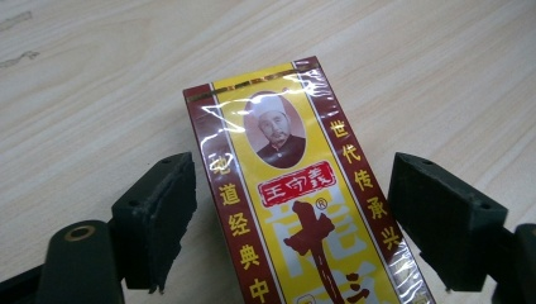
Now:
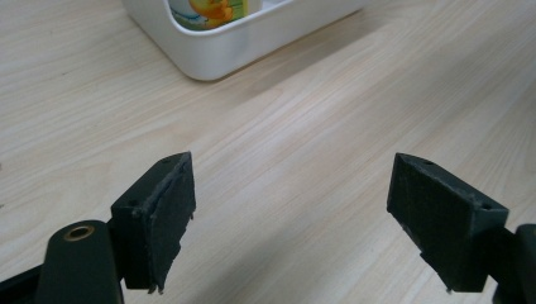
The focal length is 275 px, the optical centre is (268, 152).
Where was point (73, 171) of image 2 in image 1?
[109, 25]
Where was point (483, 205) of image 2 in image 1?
on the gripper
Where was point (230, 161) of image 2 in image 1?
[285, 25]
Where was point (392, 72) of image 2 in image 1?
out of view
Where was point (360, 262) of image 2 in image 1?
[433, 139]
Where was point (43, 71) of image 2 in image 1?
out of view
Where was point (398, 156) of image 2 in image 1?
on the gripper
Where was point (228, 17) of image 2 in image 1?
out of view
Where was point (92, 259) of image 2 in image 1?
on the gripper
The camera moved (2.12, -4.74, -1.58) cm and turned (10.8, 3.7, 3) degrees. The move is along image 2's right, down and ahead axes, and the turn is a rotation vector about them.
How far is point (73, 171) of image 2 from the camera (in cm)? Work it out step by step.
Match in image 1: (109, 25)
Lens distortion: small
Without the rotation = (109, 25) rotated by (-10.8, -3.7, -3) degrees = (91, 88)
Parallax in y = 88 − 171 = -83 px
Pixels from centre = 88 − 152 = -64 px
Depth = (focal length × move down − pixels from centre × move ahead) / parallax = (275 × (-4.74) − (-64) × (-1.58)) / (-83) = (-1303.5 − 101.12) / (-83) = -1404.62 / (-83) = 16.9 cm
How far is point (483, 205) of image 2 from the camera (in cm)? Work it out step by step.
Match in image 1: it moves with the camera, so can't triangulate
Depth ≈ 6.7 cm
